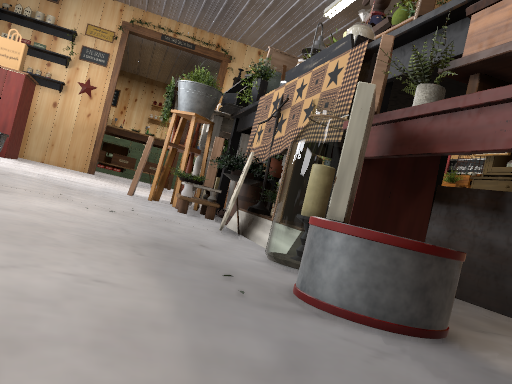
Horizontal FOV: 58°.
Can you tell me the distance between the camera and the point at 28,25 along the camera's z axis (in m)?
6.206

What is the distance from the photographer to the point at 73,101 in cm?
641.4

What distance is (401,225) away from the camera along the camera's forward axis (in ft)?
4.045

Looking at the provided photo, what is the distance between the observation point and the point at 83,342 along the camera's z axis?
42.3 centimetres

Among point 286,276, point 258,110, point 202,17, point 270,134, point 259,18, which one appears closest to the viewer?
point 286,276

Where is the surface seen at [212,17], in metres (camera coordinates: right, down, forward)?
(-0.585, -2.348, 6.275)

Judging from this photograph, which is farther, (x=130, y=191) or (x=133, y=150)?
(x=133, y=150)

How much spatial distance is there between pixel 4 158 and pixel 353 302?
185.23 inches

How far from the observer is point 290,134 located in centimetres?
202.0

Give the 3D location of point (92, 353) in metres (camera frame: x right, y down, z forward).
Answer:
(-0.141, 0.140, 0.403)

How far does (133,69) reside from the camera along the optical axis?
10.582m

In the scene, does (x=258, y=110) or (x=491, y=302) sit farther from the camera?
(x=258, y=110)

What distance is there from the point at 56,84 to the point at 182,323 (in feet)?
21.484

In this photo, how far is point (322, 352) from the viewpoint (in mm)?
571

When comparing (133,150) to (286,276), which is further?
(133,150)

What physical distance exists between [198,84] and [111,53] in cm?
400.2

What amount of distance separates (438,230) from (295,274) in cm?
74.8

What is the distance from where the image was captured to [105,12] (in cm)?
647.6

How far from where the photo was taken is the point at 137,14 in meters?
6.594

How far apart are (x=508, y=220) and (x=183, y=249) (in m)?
1.019

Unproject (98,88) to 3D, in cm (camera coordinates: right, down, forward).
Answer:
(-219.4, -144.2, 649.6)

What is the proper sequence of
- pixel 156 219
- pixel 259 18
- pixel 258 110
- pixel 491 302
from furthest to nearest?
pixel 259 18 → pixel 258 110 → pixel 156 219 → pixel 491 302

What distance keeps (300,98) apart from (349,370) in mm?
1619
